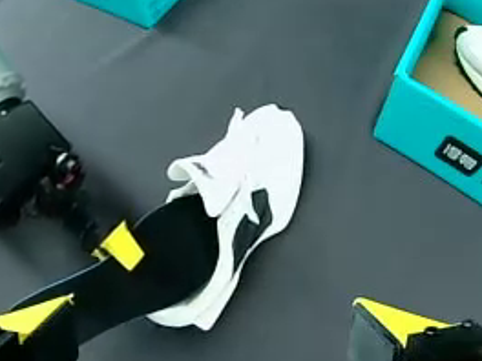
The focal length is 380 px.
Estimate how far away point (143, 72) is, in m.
0.59
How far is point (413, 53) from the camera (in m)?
0.36
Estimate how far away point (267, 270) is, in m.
0.44
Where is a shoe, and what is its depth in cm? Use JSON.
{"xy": [245, 181], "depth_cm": 39.6}
